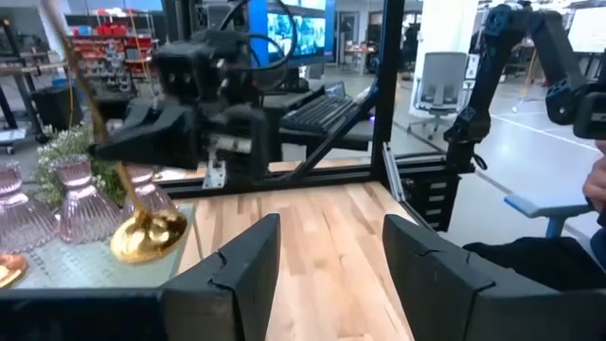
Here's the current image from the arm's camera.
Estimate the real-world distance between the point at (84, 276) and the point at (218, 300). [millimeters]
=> 380 millimetres
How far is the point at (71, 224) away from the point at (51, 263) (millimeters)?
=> 48 millimetres
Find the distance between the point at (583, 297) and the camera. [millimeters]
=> 38 millimetres
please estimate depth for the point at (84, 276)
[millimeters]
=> 339 millimetres
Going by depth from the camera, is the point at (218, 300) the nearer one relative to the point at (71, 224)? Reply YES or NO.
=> YES
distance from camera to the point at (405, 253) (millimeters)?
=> 88 millimetres
